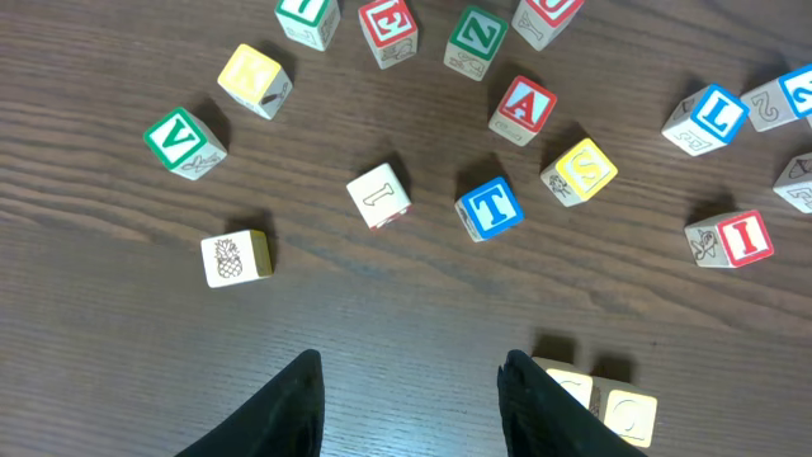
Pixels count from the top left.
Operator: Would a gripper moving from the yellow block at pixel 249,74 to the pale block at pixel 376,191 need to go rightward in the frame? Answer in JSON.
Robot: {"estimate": "yes"}
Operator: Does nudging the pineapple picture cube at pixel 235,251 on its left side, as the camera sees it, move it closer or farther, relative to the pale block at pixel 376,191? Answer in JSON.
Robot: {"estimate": "closer"}
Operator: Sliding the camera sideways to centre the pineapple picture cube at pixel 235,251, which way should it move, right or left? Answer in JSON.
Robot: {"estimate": "left"}
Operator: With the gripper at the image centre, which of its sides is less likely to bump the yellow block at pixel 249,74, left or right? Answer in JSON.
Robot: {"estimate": "right"}
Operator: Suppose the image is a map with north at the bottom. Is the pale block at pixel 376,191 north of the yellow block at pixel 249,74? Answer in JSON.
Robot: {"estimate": "yes"}
